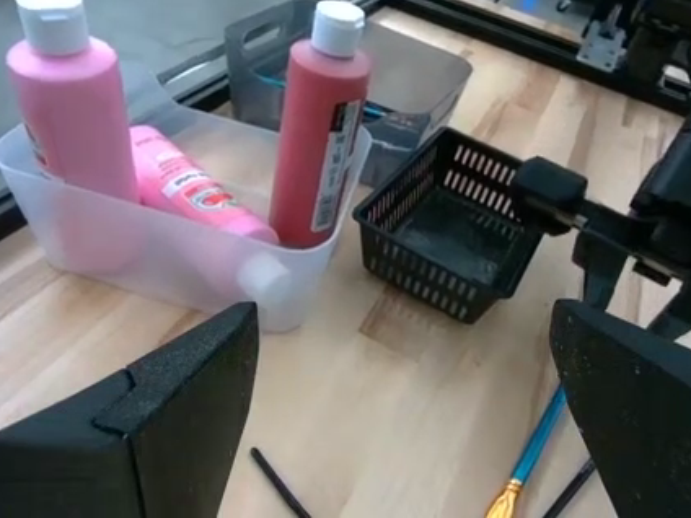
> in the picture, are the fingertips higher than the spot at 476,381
Yes
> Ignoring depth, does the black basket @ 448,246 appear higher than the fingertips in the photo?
Yes
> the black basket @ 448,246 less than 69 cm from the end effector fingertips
Yes
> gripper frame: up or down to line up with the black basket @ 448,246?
Down
